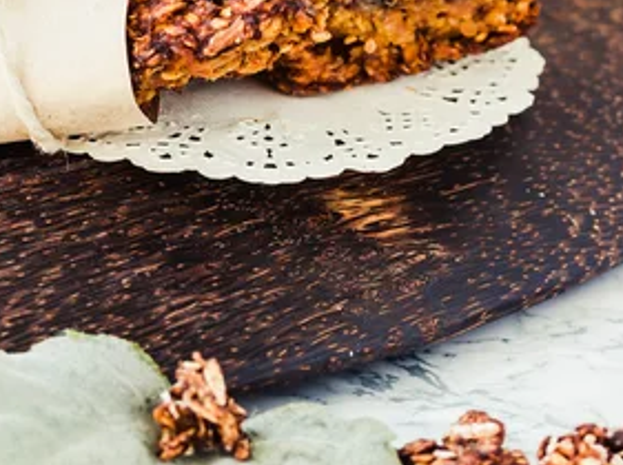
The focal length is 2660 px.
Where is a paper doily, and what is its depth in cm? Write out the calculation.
Pixel: (329, 125)
Opposite edges: (72, 151), (537, 85)
Size in the image = √((537 − 72)² + (151 − 85)²) = 470 px
Actual size ≈ 8.2 cm
Depth = focal length × actual size ÷ size in the image = 2660 × 8.2 ÷ 470 = 46.4 cm
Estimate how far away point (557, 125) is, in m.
0.478
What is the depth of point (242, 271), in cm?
43.4
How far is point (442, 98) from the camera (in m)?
0.475
